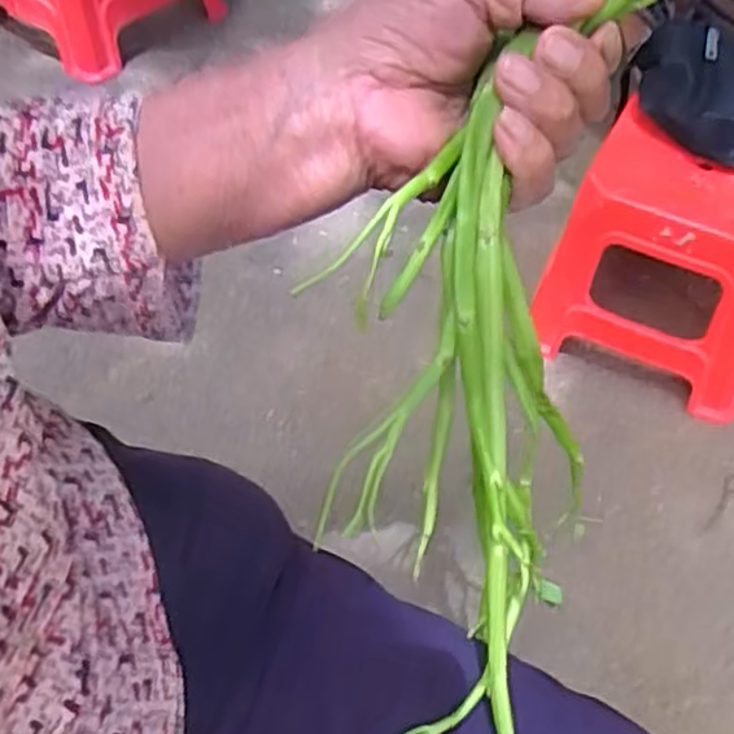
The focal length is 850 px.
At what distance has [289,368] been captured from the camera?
1.024 m

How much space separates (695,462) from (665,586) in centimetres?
16.4

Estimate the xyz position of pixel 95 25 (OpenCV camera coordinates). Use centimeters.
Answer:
(-40.7, -51.9, 137.9)

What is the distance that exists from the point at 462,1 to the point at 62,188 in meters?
0.167

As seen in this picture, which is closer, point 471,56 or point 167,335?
point 471,56

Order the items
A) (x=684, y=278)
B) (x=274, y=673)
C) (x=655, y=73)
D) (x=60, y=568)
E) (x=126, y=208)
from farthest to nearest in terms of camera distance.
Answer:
1. (x=684, y=278)
2. (x=655, y=73)
3. (x=274, y=673)
4. (x=126, y=208)
5. (x=60, y=568)

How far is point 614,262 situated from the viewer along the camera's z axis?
1086 millimetres

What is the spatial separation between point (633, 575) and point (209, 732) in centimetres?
59.8

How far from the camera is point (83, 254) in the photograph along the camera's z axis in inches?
13.79

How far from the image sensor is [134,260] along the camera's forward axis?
1.154 ft

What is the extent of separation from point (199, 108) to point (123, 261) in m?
0.067

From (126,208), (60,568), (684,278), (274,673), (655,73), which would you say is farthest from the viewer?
(684,278)

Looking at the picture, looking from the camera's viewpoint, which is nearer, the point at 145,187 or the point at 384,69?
the point at 384,69

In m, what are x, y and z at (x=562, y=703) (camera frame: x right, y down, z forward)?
(0.094, 0.162, 0.391)

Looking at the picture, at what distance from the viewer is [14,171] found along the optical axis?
350 mm

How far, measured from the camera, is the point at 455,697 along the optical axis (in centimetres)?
38.0

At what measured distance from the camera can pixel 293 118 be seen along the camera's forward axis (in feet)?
1.062

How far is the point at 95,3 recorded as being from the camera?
1.360m

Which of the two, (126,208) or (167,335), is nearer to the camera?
(126,208)

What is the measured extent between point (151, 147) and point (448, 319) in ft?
0.438

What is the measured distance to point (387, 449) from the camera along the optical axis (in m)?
0.305

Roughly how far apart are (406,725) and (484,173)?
244 millimetres

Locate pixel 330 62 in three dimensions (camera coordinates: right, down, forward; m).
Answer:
(-0.012, -0.111, 0.319)
